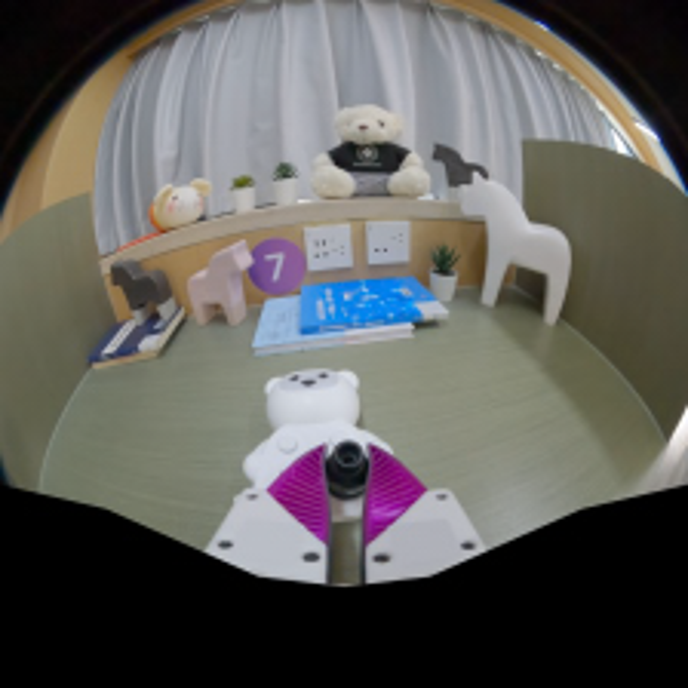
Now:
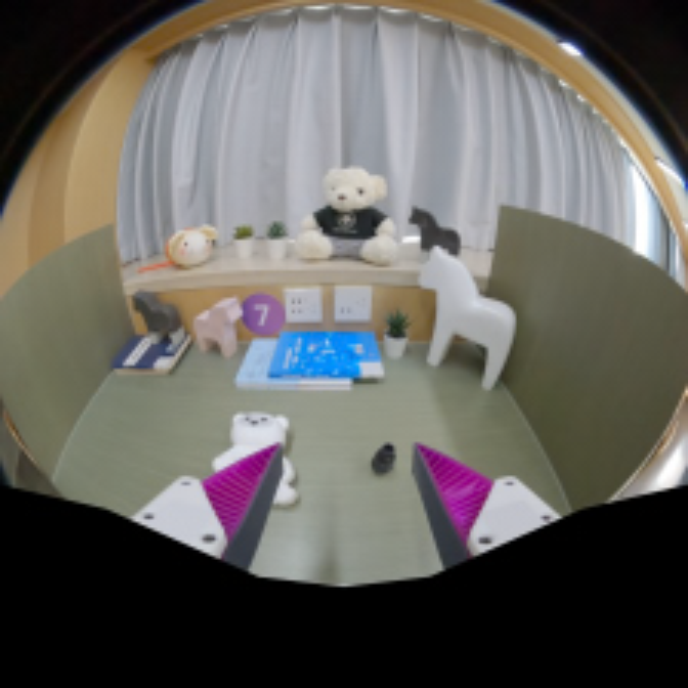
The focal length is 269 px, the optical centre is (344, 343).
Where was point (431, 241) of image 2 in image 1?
[457, 178]
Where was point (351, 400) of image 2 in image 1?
[419, 348]
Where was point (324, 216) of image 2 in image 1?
[339, 154]
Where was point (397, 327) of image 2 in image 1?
[444, 264]
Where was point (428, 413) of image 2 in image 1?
[510, 351]
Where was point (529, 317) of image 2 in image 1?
[580, 241]
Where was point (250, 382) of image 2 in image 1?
[275, 344]
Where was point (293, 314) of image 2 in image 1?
[317, 260]
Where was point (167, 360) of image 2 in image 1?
[156, 338]
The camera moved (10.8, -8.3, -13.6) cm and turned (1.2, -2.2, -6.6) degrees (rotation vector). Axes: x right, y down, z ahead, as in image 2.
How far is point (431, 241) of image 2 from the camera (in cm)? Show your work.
In image 1: (457, 178)
Lens distortion: too large to triangulate
Depth: about 62.6 cm
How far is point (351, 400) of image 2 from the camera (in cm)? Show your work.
In image 1: (419, 348)
Lens distortion: small
With the camera's turn undone = (419, 348) rotated by (-1.2, 2.2, 6.6) degrees = (429, 363)
Shift in x = 429 - 351 = 78 px
Pixels from centre = 429 - 344 = 85 px
Depth = (focal length * move right - pixels from centre * move ahead) / shift = (269 * 10.8 - 85 * (-13.6)) / 78 = (2905.2 - (-1156)) / 78 = 4061.2 / 78 = 52.1 cm
